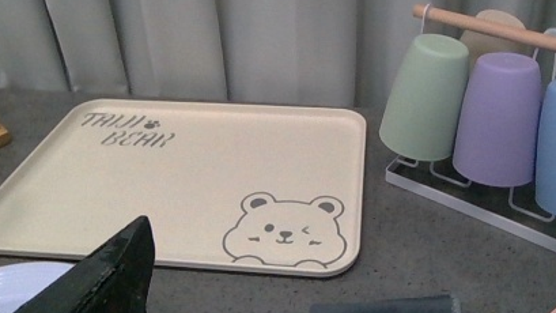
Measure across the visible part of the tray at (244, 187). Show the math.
True size: about 38.1 cm
Edges: (11, 174), (362, 194)
Size in the image = sqrt((362 - 11)^2 + (194 - 174)^2) = 352 px
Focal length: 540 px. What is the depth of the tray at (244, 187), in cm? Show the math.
Depth = focal length * true size / size in the image = 540 * 38.1 / 352 = 58.4 cm
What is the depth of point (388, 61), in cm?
70.4
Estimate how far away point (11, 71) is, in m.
0.764
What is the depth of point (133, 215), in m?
0.541
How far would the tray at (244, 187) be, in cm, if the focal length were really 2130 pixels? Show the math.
Depth = focal length * true size / size in the image = 2130 * 38.1 / 352 = 230.5 cm
